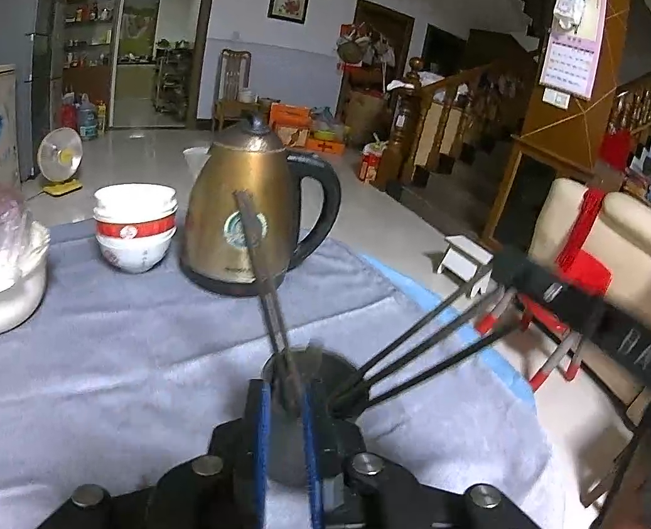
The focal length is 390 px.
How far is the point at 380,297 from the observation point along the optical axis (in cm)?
58.8

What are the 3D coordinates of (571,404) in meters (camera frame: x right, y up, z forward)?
(1.110, -0.582, 1.373)

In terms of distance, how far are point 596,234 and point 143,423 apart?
1.83 metres

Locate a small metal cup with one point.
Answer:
[292, 438]

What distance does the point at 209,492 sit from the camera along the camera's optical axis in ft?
0.22

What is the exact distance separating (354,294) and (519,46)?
5.43 meters

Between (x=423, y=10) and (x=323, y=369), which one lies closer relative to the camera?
(x=323, y=369)

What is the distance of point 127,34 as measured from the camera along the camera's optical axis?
3.57 m

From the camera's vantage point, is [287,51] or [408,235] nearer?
[408,235]

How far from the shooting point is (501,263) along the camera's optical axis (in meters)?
0.18

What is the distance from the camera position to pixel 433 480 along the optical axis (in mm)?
318

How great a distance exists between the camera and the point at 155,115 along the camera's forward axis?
428.7 cm

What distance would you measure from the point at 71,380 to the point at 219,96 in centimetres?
444.0

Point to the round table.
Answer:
(30, 426)

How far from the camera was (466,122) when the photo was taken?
3.25 m

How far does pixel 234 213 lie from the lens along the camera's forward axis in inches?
18.06

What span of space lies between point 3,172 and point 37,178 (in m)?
0.71

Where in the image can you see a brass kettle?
(256,218)

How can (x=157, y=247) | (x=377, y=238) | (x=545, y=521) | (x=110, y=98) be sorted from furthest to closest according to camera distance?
(x=110, y=98) → (x=377, y=238) → (x=157, y=247) → (x=545, y=521)

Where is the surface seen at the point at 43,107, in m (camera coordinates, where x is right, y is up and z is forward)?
(-2.170, 1.314, 2.268)
